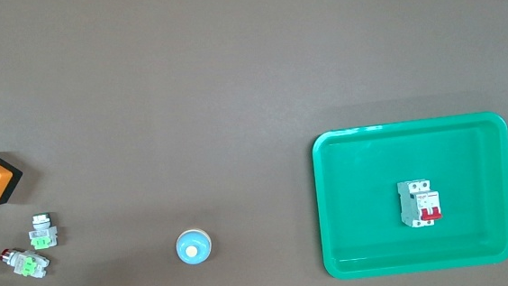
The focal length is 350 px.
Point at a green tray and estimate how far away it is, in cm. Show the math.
Location: (460, 152)
Edges: (407, 121), (423, 269)
Size in pixels = √((423 − 407)² + (269 − 121)²) = 149 px
True size ≈ 26.4 cm
Depth = focal length × true size ÷ size in pixels = 350 × 26.4 ÷ 149 = 62.0 cm
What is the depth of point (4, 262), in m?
0.641
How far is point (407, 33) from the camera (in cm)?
60.9
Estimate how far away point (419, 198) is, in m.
0.568
